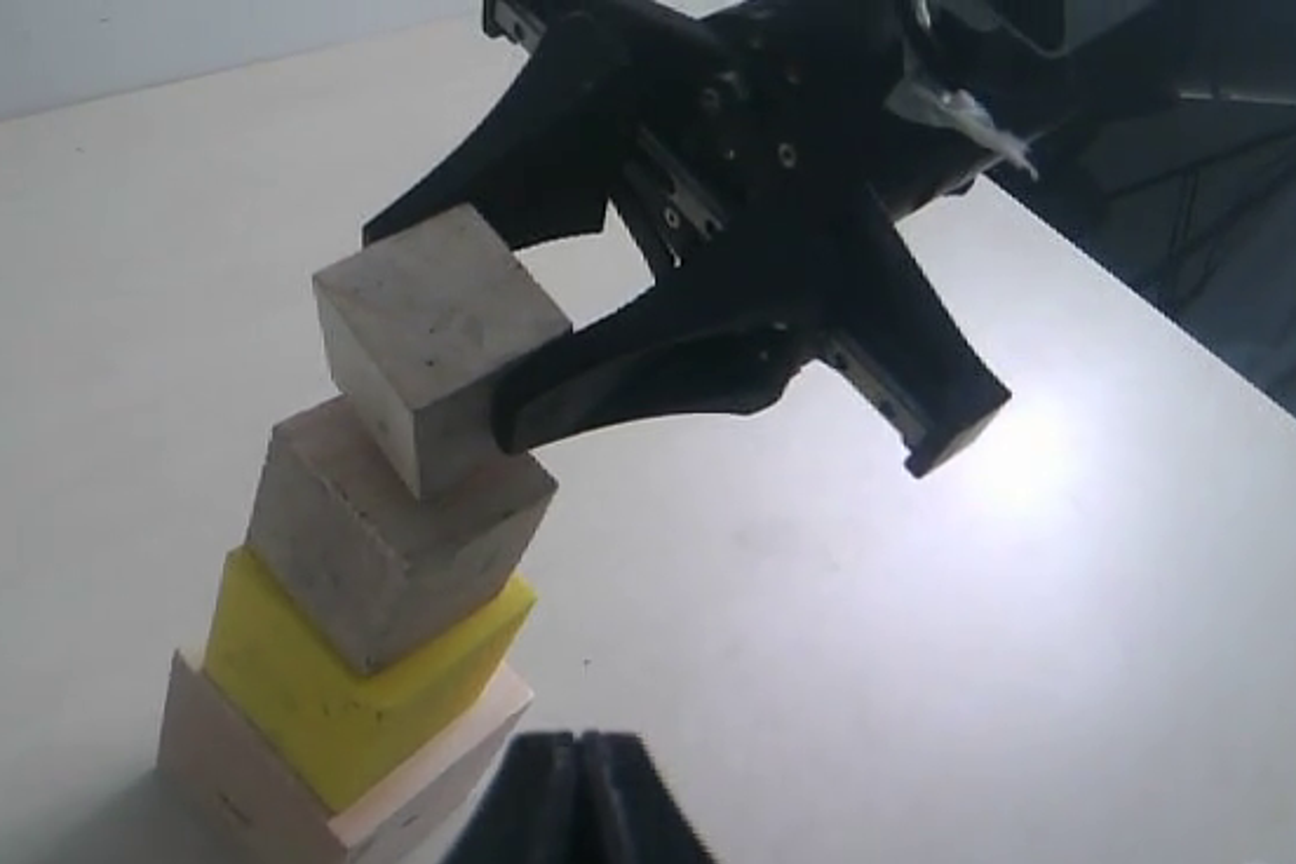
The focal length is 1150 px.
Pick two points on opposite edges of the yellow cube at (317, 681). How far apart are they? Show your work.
Physical span ≈ 7.7 cm
Edges: (206, 670), (474, 698)
Span in pixels = sqrt((474 - 206)^2 + (698 - 670)^2) = 269 px
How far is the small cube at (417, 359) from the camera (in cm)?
24.6
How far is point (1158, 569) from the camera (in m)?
0.650
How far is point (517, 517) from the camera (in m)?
0.277
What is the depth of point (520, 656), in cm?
47.5
